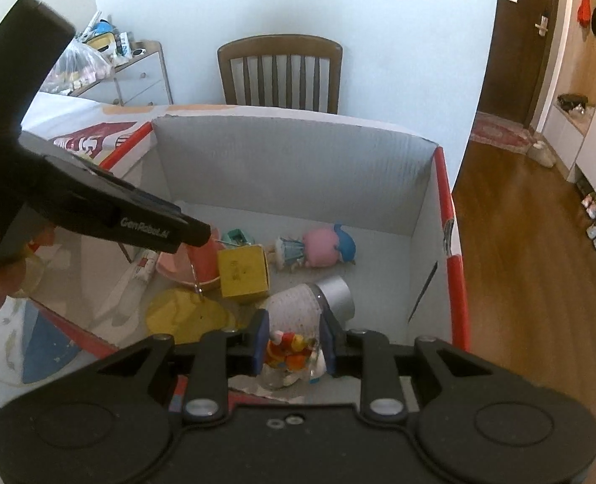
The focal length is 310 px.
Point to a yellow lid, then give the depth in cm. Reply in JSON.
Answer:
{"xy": [184, 315], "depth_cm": 22.8}

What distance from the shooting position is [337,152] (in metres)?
0.261

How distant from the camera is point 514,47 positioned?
1704mm

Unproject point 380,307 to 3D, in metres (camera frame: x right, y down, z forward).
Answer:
(0.068, 0.054, 0.249)

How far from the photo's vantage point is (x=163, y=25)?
982mm

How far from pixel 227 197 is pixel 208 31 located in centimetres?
105.5

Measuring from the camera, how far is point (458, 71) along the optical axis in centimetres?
88.6

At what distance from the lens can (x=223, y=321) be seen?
22.6 cm

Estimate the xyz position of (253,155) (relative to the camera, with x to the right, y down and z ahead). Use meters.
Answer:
(-0.042, -0.081, 0.284)

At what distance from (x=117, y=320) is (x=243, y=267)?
0.145 meters

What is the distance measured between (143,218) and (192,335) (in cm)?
12.0

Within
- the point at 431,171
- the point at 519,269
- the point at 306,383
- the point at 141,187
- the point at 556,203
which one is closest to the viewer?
the point at 306,383

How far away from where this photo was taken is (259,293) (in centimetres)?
19.5

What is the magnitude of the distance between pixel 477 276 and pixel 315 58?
108.9 cm

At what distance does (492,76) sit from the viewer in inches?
76.77

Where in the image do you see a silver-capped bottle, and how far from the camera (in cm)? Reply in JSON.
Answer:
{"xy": [323, 298], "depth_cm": 21.2}

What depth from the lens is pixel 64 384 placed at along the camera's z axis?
52 mm

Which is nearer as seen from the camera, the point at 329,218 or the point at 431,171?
the point at 431,171

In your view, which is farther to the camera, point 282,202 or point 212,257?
point 282,202
